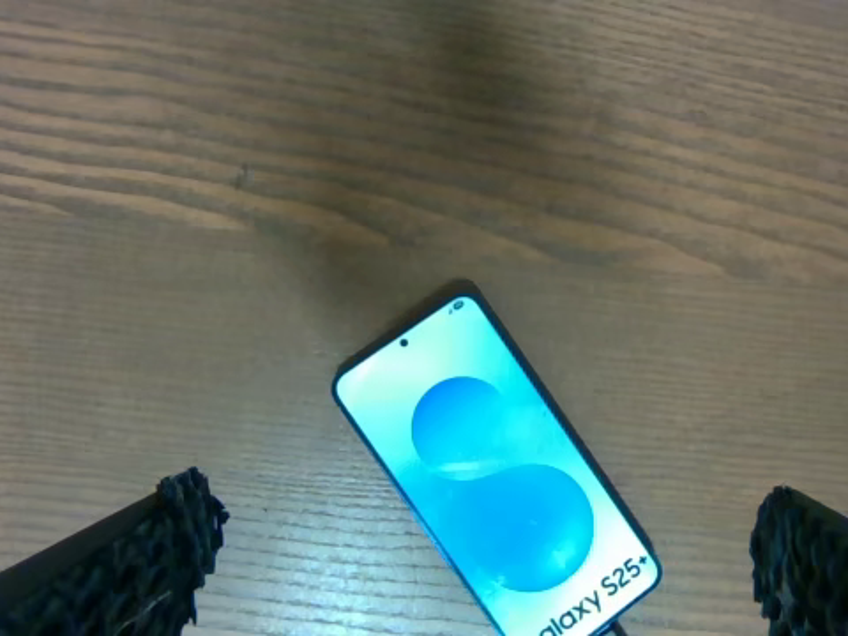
[request] Tell me if the tool tip is pointed at the phone at pixel (x=442, y=398) with no more than 0.05 metres of miss.
Options: Yes | No
[reply] No
[request] Along the gripper's forward direction, how far do the fingertips have left to the phone at pixel (x=442, y=398)?
Options: 0.063 metres | 0.029 metres | 0.013 metres | 0.135 metres
[reply] 0.135 metres
